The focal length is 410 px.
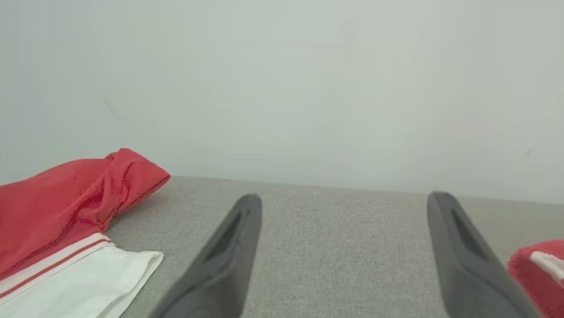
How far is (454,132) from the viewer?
0.536 metres

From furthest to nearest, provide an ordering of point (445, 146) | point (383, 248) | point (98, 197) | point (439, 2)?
1. point (445, 146)
2. point (439, 2)
3. point (98, 197)
4. point (383, 248)

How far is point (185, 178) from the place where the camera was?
45.0 cm

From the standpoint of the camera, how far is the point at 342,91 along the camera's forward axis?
540 millimetres

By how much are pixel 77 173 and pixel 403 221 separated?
282 mm

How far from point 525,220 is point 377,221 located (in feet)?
0.494

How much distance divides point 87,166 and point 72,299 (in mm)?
138

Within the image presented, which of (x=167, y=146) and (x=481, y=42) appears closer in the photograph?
(x=481, y=42)

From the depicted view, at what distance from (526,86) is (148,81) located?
1.634ft

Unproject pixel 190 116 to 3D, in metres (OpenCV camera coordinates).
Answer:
(-0.122, -0.056, 0.582)

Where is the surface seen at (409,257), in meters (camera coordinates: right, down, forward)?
(0.098, 0.075, 0.297)

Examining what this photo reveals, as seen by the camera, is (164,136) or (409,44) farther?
(164,136)

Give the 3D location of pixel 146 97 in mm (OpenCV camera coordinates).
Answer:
(-178, -81, 582)

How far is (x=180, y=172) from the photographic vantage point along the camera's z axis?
2.016ft

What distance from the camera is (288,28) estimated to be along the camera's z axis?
523 mm

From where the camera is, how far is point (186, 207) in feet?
1.257

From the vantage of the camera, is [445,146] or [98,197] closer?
[98,197]

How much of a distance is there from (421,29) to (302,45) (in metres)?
0.149

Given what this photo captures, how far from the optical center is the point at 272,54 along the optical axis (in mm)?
537

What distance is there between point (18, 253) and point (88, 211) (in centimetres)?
5.4

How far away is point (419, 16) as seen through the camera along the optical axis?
49.4 centimetres

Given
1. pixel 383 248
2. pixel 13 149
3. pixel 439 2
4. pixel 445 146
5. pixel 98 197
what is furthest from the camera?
pixel 13 149

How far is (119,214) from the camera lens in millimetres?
376
